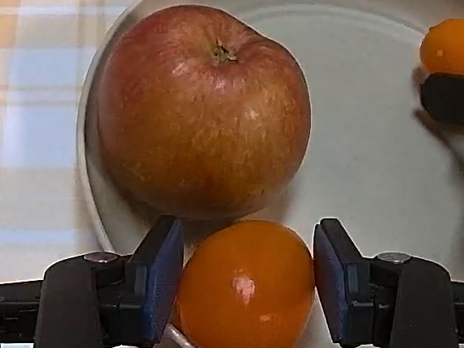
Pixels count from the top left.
(1) If you cropped rows off the top of the photo one at a time, which of the orange near (245, 294) or the apple would disappear first?
[a] the orange [b] the apple
Solution: b
(2) With the camera held level facing south, which way from centre lies the plate near (411, 188), west or east?
[a] east [b] west
Solution: b
